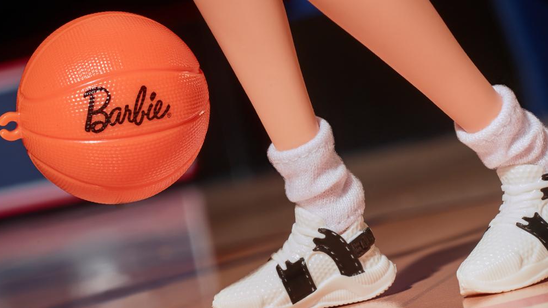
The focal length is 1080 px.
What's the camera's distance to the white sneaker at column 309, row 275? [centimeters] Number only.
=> 15.9
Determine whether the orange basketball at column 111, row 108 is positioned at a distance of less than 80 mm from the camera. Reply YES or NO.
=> NO
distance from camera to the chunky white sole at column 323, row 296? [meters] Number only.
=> 0.160
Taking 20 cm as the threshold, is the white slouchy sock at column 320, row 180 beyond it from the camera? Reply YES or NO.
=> NO
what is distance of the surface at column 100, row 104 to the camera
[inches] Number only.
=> 6.3
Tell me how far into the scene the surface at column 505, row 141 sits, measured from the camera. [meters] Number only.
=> 0.156
